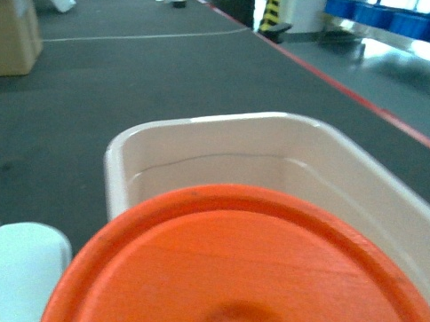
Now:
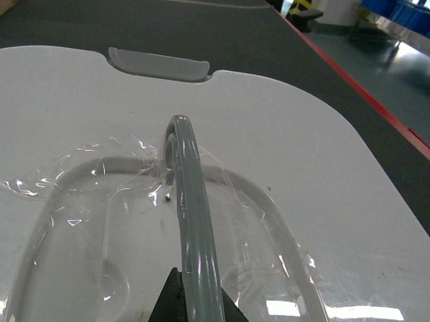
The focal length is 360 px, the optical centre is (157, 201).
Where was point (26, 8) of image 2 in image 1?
[45, 62]
